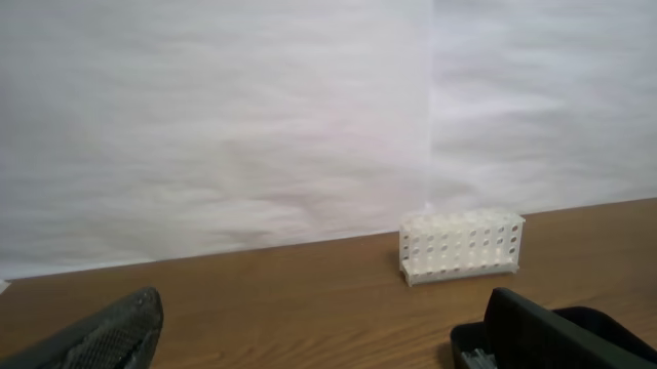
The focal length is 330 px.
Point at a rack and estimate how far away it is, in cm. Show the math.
Location: (459, 246)
Opposite edges: (400, 250), (522, 234)
Size in the image = √((522 - 400)² + (250 - 234)²) = 123 px
Physical size ≈ 19.1 cm
Distance from the camera = focal length × physical size / size in the image = 330 × 19.1 / 123 = 51.2 cm
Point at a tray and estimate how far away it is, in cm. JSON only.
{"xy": [593, 320], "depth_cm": 37.3}
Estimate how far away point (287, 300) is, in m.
0.510
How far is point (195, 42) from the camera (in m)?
0.534
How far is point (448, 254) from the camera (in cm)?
51.2
